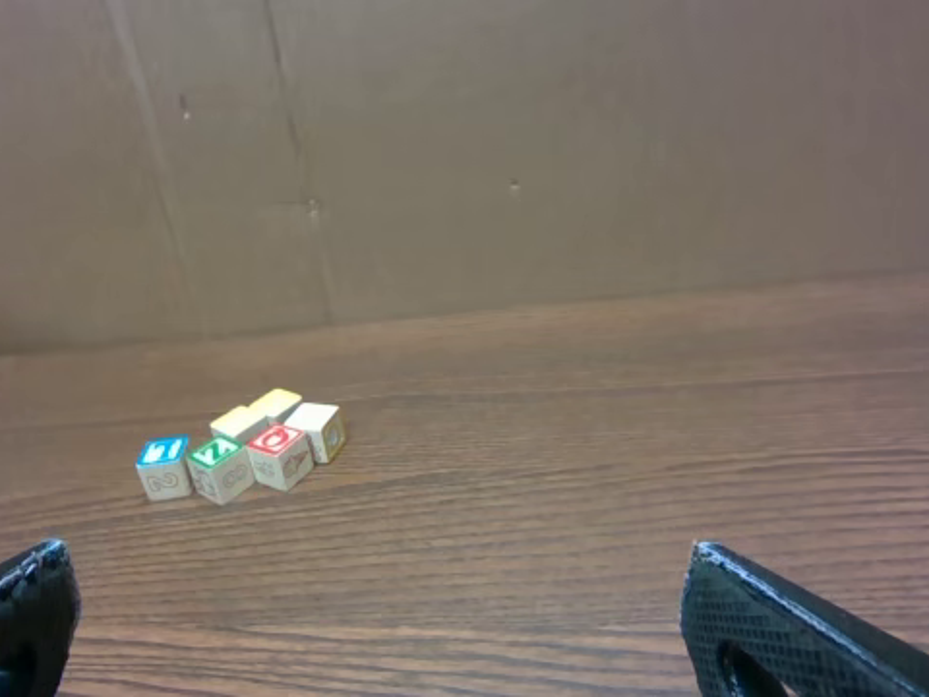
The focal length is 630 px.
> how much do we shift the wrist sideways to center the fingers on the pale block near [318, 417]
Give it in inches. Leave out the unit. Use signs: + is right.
-1.7
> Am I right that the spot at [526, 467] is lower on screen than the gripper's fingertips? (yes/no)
No.
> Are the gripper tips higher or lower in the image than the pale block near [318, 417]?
Lower.
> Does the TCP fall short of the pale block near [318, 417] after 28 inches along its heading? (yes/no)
No.
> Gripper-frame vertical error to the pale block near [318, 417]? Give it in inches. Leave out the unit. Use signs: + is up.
-6.1
